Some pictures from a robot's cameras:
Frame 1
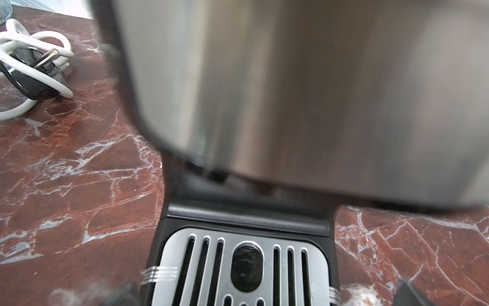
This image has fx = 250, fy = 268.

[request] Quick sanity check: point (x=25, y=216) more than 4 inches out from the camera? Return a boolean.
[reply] true
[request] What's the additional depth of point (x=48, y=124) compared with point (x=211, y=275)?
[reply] 3.9 inches
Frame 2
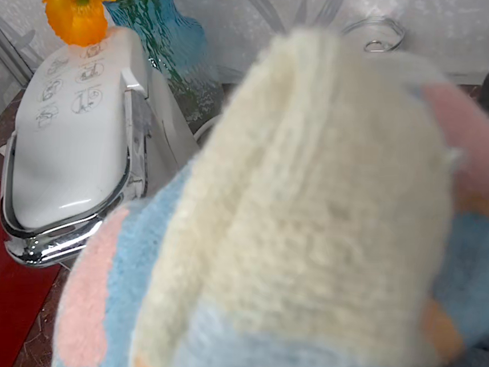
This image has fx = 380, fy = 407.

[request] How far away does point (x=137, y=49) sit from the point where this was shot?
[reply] 11.5 inches
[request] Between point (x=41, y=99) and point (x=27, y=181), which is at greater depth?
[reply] point (x=41, y=99)
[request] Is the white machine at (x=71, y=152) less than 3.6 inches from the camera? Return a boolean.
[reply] false
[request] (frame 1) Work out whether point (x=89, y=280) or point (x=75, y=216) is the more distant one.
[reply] point (x=75, y=216)
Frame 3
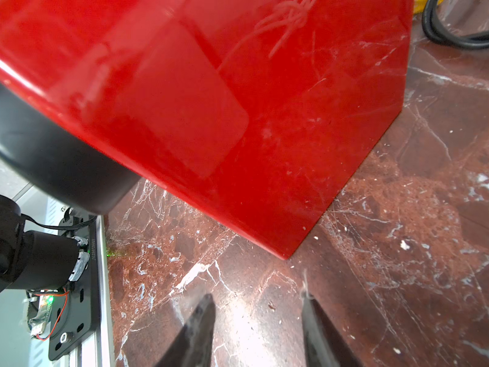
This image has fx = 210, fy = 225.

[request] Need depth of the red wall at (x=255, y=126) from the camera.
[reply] 3.5 inches
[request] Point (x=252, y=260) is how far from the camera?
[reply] 7.8 inches
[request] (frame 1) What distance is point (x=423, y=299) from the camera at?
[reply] 2.9 inches
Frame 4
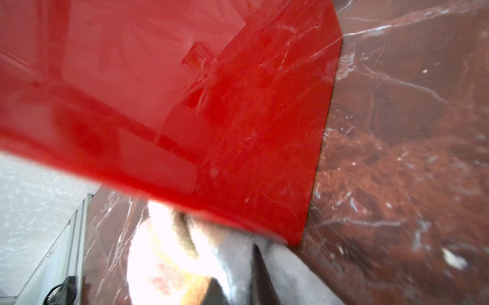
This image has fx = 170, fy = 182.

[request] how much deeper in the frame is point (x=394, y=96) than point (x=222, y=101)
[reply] 1.3 inches
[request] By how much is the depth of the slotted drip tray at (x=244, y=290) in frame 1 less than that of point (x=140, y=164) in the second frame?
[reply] 3.0 inches
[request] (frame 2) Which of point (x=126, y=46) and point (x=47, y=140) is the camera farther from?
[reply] point (x=126, y=46)
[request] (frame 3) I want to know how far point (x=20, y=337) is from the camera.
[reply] 11.5 inches
